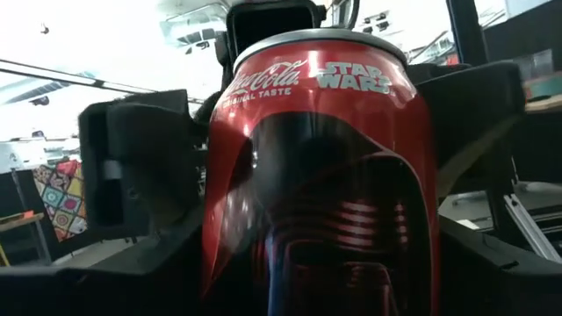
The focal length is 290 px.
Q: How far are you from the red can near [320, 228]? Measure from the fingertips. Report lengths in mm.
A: 49
